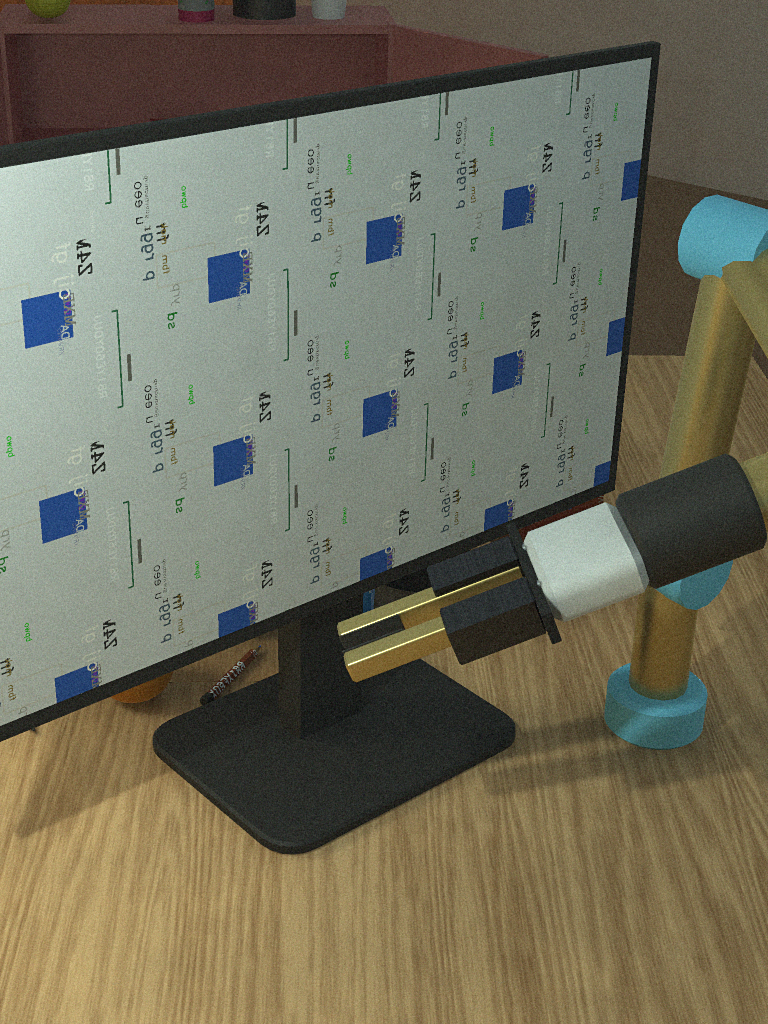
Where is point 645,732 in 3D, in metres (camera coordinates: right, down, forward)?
(0.184, 0.155, 1.091)

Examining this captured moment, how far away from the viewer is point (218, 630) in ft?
3.208

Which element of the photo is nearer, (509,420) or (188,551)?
(188,551)

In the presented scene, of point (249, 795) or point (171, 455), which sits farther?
point (249, 795)

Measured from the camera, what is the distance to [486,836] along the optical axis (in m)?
1.011

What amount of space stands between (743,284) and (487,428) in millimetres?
214

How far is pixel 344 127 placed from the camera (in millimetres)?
895

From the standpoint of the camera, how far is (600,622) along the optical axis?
125.3 centimetres

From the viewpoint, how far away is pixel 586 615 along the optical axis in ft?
4.140

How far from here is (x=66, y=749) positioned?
1.084 metres

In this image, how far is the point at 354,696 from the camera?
1105 millimetres

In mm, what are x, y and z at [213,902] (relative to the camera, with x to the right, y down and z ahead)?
(-104, 239, 950)

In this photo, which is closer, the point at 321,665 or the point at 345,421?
the point at 345,421

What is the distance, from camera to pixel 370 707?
44.14 inches

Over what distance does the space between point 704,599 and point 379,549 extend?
224mm

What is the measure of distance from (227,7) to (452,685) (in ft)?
4.767

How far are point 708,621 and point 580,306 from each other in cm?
31.1
